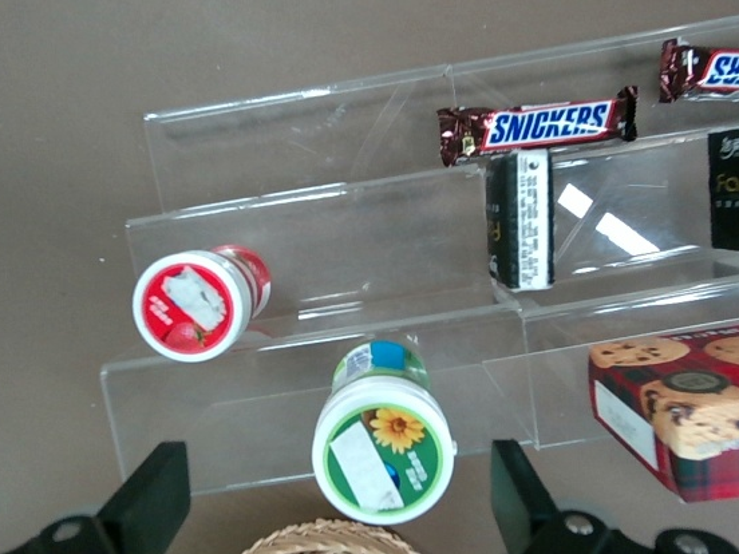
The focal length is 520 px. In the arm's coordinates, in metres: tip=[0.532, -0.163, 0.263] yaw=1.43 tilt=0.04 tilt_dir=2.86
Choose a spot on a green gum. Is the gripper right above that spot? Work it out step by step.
Green gum: at (382, 435)
Where the gripper would land: (348, 399)
Error right in the picture: about 0.012 m
Error up in the picture: about -0.013 m
Picture right, in the arm's axes = (cos(yaw), sin(yaw)) = (cos(1.43), sin(1.43)) = (0.140, 0.990)
Picture up, in the arm's axes = (-sin(yaw), cos(yaw)) = (-0.990, 0.140)
Move = error right * picture right + error up * picture up = 0.012 * (0.140, 0.990) + (-0.013) * (-0.990, 0.140) = (0.015, 0.010) m
Target = tip + move = (0.532, -0.163) + (0.015, 0.010) = (0.547, -0.153) m
Distance to move = sqrt(0.015^2 + 0.010^2) = 0.018 m
Lined up (within 0.02 m)? 0.018 < 0.02, so yes
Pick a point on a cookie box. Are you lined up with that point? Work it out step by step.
Cookie box: at (691, 400)
Where the gripper would land: (348, 399)
Error right in the picture: about 0.132 m
Error up in the picture: about -0.005 m
Picture right, in the arm's axes = (cos(yaw), sin(yaw)) = (cos(1.43), sin(1.43)) = (0.140, 0.990)
Picture up, in the arm's axes = (-sin(yaw), cos(yaw)) = (-0.990, 0.140)
Move = error right * picture right + error up * picture up = 0.132 * (0.140, 0.990) + (-0.005) * (-0.990, 0.140) = (0.023, 0.130) m
Target = tip + move = (0.532, -0.163) + (0.023, 0.130) = (0.555, -0.033) m
Distance to move = sqrt(0.023^2 + 0.130^2) = 0.132 m
Lined up (within 0.02 m)? 0.132 >= 0.02, so no
